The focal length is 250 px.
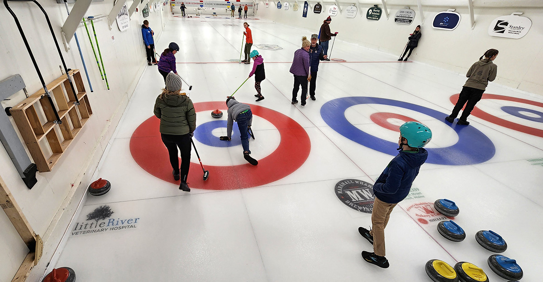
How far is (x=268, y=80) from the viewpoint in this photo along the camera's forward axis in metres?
9.02

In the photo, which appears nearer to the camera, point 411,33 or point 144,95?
point 144,95

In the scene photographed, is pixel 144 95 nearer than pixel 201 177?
No

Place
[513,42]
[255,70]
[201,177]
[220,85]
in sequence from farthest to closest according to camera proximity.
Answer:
[513,42]
[220,85]
[255,70]
[201,177]

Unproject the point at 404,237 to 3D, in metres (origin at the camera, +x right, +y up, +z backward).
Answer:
(1.69, -1.23, -3.18)

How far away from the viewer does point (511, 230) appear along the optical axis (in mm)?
3426

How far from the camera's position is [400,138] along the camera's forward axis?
2281 mm

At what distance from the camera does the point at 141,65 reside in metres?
8.99

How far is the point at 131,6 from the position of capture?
23.9 ft

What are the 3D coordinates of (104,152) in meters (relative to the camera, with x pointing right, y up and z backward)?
(-2.88, -0.19, -4.31)

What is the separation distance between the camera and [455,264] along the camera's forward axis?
108 inches

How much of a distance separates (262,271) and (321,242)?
2.67 ft

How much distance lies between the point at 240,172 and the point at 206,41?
13696 mm

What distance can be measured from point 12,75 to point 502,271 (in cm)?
523

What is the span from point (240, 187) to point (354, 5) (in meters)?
18.9

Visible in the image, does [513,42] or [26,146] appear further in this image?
[513,42]

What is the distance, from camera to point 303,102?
688 cm

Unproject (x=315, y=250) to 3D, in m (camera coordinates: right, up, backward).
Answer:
(0.52, -1.28, -2.92)

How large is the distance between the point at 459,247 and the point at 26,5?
555cm

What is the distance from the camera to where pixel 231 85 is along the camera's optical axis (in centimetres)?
814

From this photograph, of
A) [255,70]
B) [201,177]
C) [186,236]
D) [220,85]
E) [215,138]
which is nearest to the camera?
[186,236]

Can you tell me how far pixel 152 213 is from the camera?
3225 millimetres

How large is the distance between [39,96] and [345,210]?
375cm
